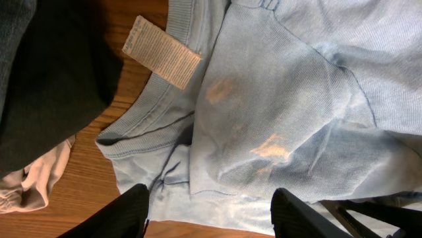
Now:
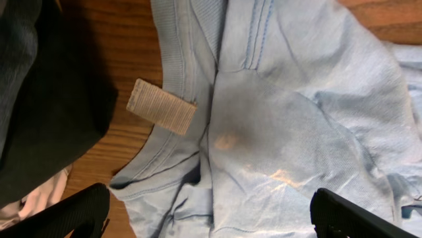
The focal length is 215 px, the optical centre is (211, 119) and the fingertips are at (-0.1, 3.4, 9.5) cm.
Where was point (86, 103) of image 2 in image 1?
[90, 69]
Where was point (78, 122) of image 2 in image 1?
[81, 89]
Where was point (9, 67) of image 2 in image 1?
[6, 20]
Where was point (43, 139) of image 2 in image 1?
[45, 104]
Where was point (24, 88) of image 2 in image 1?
[24, 46]
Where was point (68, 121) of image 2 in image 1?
[72, 87]
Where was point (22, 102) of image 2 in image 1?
[21, 61]
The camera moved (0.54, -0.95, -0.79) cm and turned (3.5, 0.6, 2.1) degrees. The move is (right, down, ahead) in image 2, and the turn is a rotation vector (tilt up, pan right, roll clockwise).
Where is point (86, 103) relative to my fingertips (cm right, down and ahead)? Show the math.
Match in image 1: (90, 69)
Lens distortion: small
Without the rotation = (90, 69) rotated by (-3.5, -0.6, -2.1) degrees = (87, 87)
Parallax in y = 87 - 103 = -16 px
Pixels from centre = 87 - 119 = -32 px
Depth = (focal length * move down - pixels from centre * move ahead) / parallax = (215 * (-0.95) - (-32) * (-0.79)) / (-16) = (-204.25 - 25.28) / (-16) = -229.53 / (-16) = 14.3 cm
Right of the camera = (x - centre x) * depth / focal length = (86 - 211) * 14.3 / 215 = -8.3 cm
Down from the camera = (y - centre y) * depth / focal length = (103 - 119) * 14.3 / 215 = -1.1 cm
Offset = (right, down, depth) - fingertips = (-8.3, -1.1, 14.3) - (-0.1, 3.4, 9.5) = (-8.2, -4.5, 4.8) cm
Between the fingers? no
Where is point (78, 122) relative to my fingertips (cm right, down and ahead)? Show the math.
Match in image 1: (81, 89)
Lens distortion: small
Without the rotation = (81, 89) rotated by (-3.5, -0.6, -2.1) degrees = (78, 107)
Parallax in y = 107 - 122 = -15 px
Pixels from centre = 107 - 119 = -12 px
Depth = (focal length * move down - pixels from centre * move ahead) / parallax = (215 * (-0.95) - (-12) * (-0.79)) / (-15) = (-204.25 - 9.48) / (-15) = -213.73 / (-15) = 14.2 cm
Right of the camera = (x - centre x) * depth / focal length = (78 - 211) * 14.2 / 215 = -8.8 cm
Down from the camera = (y - centre y) * depth / focal length = (122 - 119) * 14.2 / 215 = 0.2 cm
Offset = (right, down, depth) - fingertips = (-8.8, 0.2, 14.2) - (-0.1, 3.4, 9.5) = (-8.7, -3.2, 4.7) cm
Between the fingers? no
